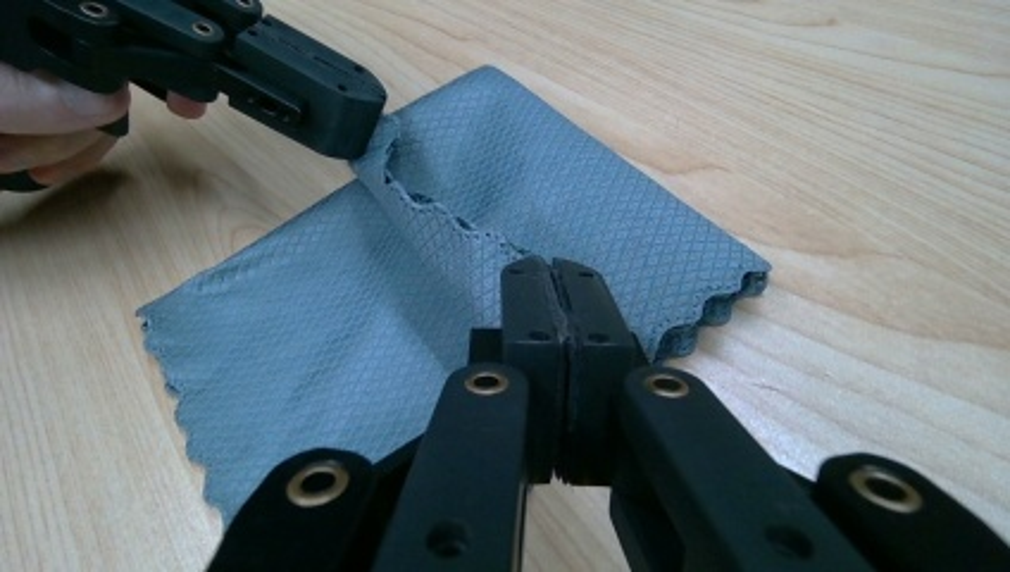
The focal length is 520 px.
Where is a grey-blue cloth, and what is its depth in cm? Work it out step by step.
Location: (306, 342)
Edges: (164, 364), (656, 184)
Size in pixels = √((656 - 164)² + (364 - 184)²) = 524 px
Actual size ≈ 15.0 cm
Depth = focal length · actual size / size in pixels = 520 · 15.0 / 524 = 14.9 cm
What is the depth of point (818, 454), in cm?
11.3
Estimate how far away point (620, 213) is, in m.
0.13
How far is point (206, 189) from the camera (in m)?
0.20
